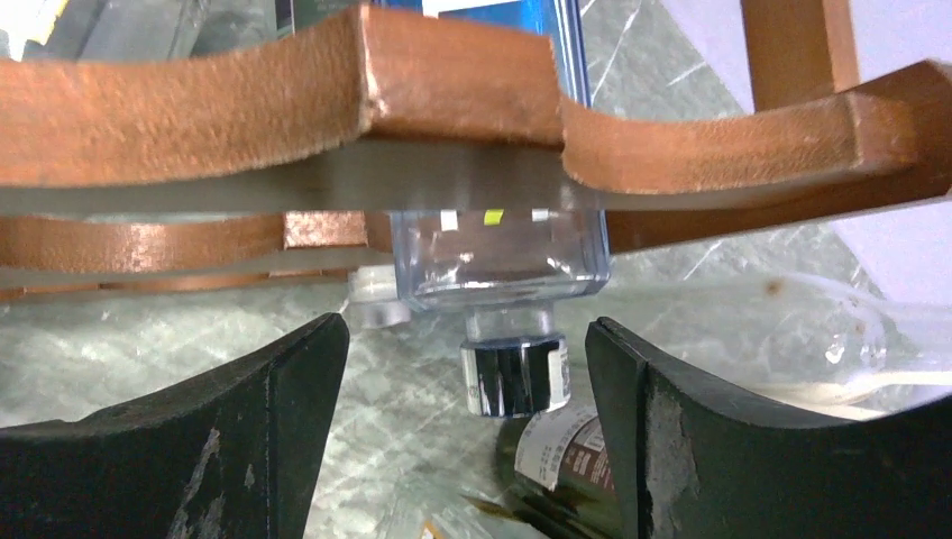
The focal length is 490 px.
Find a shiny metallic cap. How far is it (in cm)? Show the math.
Location: (516, 375)
Opposite edges: (466, 381), (568, 376)
Size in pixels = sqrt((568 - 466)**2 + (381 - 376)**2) = 102 px
Physical size ~ 3.2 cm
Distance = focal length * physical size / size in pixels = 490 * 3.2 / 102 = 15.4 cm
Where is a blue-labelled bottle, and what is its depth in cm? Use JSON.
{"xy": [494, 263], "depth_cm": 13.3}
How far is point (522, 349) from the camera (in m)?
0.144
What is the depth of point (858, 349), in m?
0.186
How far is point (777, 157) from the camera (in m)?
0.097
